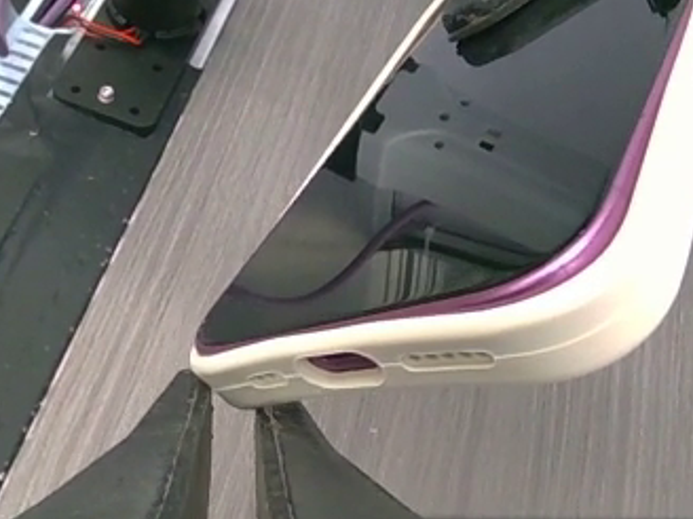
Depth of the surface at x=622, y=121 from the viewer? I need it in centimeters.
From the viewpoint of this photo, the surface at x=622, y=121 is 12.6 cm away.
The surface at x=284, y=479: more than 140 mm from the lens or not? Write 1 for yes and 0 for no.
0
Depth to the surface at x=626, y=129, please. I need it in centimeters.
The camera sees the surface at x=626, y=129 at a depth of 12.3 cm.
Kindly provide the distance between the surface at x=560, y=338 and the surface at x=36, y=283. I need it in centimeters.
The distance from the surface at x=560, y=338 to the surface at x=36, y=283 is 40.8 cm.
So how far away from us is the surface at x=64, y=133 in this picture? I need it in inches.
Seen from the camera, the surface at x=64, y=133 lies at a depth of 19.8 in.
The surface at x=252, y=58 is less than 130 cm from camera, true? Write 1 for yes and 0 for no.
1
